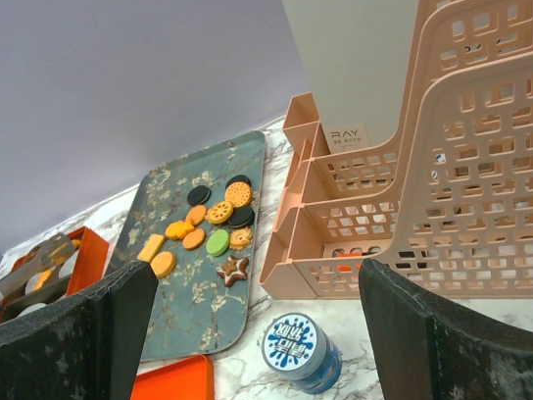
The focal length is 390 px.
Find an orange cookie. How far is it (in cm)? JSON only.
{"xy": [196, 216], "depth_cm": 67.7}
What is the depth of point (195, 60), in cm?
69.4
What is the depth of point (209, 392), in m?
0.463
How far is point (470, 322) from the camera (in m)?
0.083
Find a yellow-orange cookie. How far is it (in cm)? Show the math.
Pixel: (239, 191)
Endpoints: (225, 194), (252, 194)
Apparent span = 252 - 225 = 27 px
Physical span ~ 4.8 cm
Distance from the camera = focal length * physical span / apparent span = 390 * 4.8 / 27 = 69.3 cm
